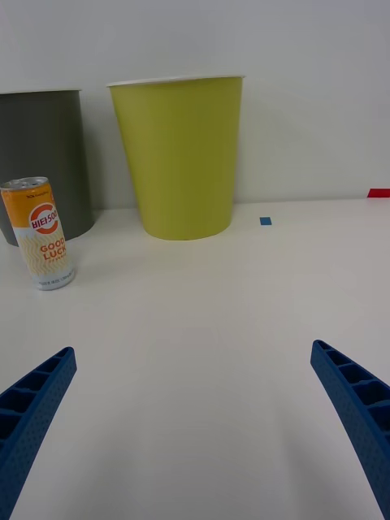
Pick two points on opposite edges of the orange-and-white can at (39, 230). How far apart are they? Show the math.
Real size: about 14.0 cm
Edges: (22, 179), (58, 287)
Size in pixels = sqrt((58 - 22)^2 + (287 - 179)^2) = 114 px
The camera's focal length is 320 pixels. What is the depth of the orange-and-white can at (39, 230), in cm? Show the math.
Depth = focal length * real size / size in pixels = 320 * 14.0 / 114 = 39.3 cm
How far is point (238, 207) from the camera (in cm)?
64.4
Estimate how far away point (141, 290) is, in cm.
39.8
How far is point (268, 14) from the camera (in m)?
0.510
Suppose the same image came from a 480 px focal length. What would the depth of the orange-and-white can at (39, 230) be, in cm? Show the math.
Depth = focal length * real size / size in pixels = 480 * 14.0 / 114 = 58.9 cm
